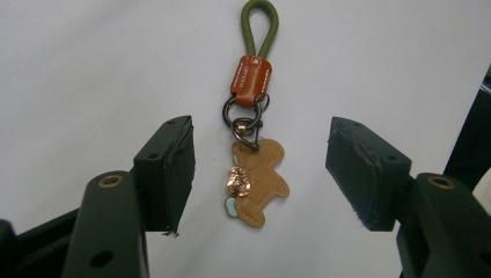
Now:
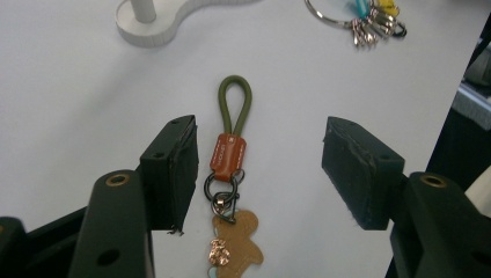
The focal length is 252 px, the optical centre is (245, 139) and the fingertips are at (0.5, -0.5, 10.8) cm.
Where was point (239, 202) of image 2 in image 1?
[262, 130]
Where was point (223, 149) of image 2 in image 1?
[246, 71]
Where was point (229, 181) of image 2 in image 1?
[253, 106]
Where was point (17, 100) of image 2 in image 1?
out of view
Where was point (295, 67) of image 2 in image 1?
out of view
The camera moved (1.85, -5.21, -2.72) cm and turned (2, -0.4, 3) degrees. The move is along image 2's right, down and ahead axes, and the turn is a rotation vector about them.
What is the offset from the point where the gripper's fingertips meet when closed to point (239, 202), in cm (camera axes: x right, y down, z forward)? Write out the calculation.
In image 1: (262, 130)
Lens distortion: small
Without the rotation = (262, 130) rotated by (-2, 0.4, -3) degrees = (263, 138)
Parallax in y = 138 - 202 = -64 px
Pixels from centre = 138 - 139 = -1 px
Depth = (focal length × move down - pixels from centre × move ahead) / parallax = (252 × (-5.21) - (-1) × (-2.72)) / (-64) = (-1312.92 - 2.72) / (-64) = -1315.64 / (-64) = 20.6 cm
Right of the camera = (x - centre x) × depth / focal length = (239 - 245) × 20.6 / 252 = -0.5 cm
Down from the camera = (y - centre y) × depth / focal length = (202 - 139) × 20.6 / 252 = 5.2 cm
Offset = (right, down, depth) - fingertips = (-0.5, 5.2, 20.6) - (0.5, -0.5, 10.8) = (-1.0, 5.7, 9.8) cm
Between the fingers? no
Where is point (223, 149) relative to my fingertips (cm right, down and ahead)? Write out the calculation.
In image 1: (246, 71)
Lens distortion: small
Without the rotation = (246, 71) rotated by (-2, 0.4, -3) degrees = (244, 80)
Parallax in y = 80 - 149 = -69 px
Pixels from centre = 80 - 139 = -59 px
Depth = (focal length × move down - pixels from centre × move ahead) / parallax = (252 × (-5.21) - (-59) × (-2.72)) / (-69) = (-1312.92 - 160.48) / (-69) = -1473.4 / (-69) = 21.4 cm
Right of the camera = (x - centre x) × depth / focal length = (223 - 245) × 21.4 / 252 = -1.9 cm
Down from the camera = (y - centre y) × depth / focal length = (149 - 139) × 21.4 / 252 = 0.8 cm
Offset = (right, down, depth) - fingertips = (-1.9, 0.8, 21.4) - (0.5, -0.5, 10.8) = (-2.4, 1.3, 10.6) cm
Between the fingers? no
